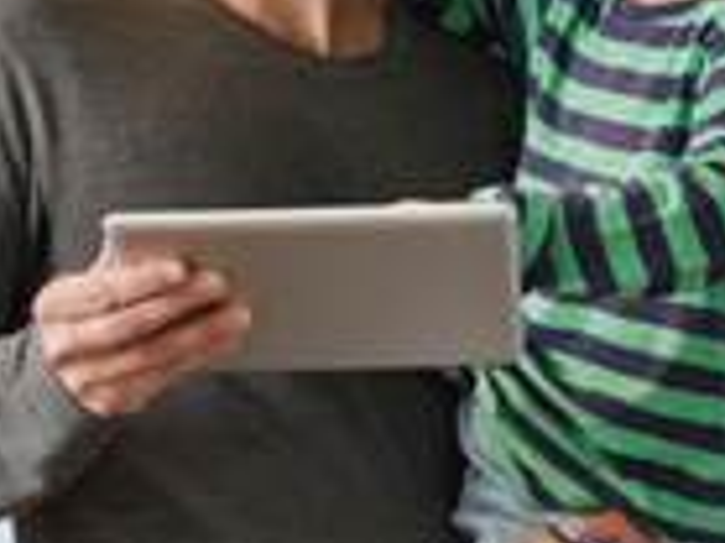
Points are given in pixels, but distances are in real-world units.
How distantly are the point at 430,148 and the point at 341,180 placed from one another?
0.05m

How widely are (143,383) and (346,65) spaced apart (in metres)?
0.22

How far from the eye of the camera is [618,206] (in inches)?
89.1

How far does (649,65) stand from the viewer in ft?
7.73

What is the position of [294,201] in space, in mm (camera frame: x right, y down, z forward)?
(-29, -30, 2285)

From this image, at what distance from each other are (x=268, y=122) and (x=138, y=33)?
0.07 meters

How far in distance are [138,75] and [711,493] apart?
0.32 metres

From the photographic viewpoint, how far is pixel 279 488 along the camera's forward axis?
2307 millimetres

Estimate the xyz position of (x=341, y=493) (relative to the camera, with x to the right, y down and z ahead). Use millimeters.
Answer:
(-9, 96, 2320)

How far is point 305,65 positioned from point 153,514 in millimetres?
205

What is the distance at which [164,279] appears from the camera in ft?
6.97

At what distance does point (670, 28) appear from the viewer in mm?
2361

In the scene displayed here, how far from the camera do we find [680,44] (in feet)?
7.71

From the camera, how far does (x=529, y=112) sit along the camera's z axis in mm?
2382

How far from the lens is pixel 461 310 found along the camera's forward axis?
2.15m

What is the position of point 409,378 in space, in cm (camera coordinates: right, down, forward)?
(2, 5, 234)

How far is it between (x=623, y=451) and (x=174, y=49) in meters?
0.26

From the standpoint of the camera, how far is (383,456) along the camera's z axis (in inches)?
91.6
